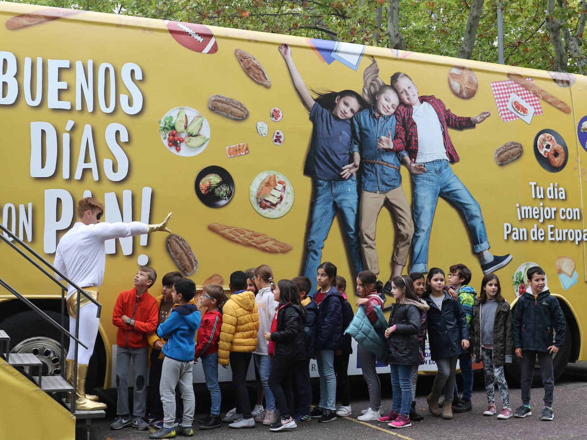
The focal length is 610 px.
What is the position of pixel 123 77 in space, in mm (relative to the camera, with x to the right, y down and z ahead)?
(-1709, -1432, 6130)

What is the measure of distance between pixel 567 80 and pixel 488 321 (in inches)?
155

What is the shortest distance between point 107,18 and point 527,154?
5.44 m

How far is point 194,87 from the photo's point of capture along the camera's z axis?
6.42 m

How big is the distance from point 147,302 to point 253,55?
2910mm

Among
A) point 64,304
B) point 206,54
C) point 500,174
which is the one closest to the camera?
point 64,304

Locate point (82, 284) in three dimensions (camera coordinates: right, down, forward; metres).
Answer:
(-1.90, 0.58, 5.51)

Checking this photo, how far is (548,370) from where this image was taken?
630cm

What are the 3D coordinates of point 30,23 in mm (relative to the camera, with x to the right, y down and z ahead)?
(-2522, -1884, 5843)

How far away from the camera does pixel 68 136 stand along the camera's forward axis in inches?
230

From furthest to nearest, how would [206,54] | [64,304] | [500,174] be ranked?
[500,174]
[206,54]
[64,304]

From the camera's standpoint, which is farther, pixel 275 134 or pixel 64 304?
pixel 275 134

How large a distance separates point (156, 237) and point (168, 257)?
0.76ft

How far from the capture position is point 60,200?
5.75 m

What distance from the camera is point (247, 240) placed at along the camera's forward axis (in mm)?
6462

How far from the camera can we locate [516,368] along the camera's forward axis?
8077 mm

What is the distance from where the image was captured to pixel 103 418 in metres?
6.31

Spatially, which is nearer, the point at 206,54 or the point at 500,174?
the point at 206,54

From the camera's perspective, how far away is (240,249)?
6.42 metres

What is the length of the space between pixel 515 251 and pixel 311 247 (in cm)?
287

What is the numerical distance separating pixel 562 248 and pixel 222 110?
487 centimetres

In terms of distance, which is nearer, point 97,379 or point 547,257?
point 97,379

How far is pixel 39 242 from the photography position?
566cm
